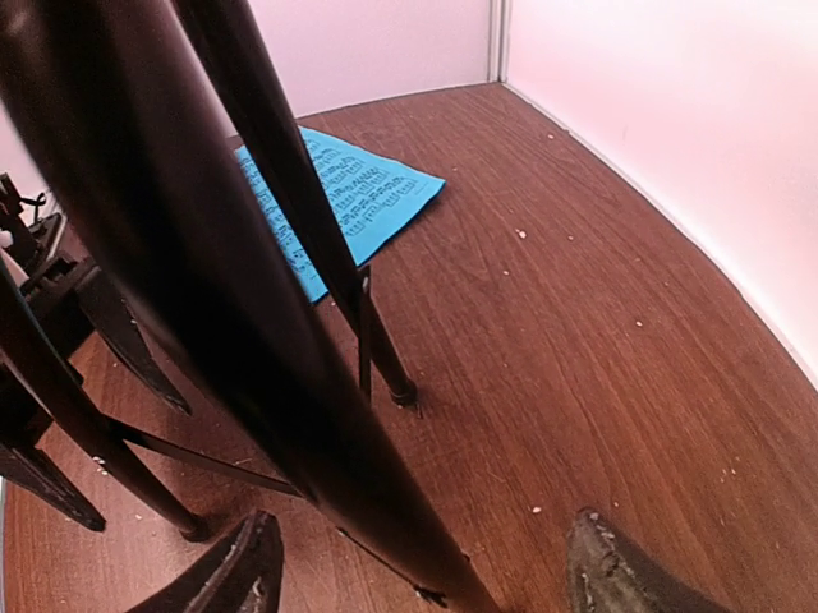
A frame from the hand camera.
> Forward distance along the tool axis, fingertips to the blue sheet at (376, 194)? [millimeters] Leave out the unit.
389
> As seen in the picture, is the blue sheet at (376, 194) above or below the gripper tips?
above
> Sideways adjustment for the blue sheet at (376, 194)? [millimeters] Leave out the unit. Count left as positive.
+44
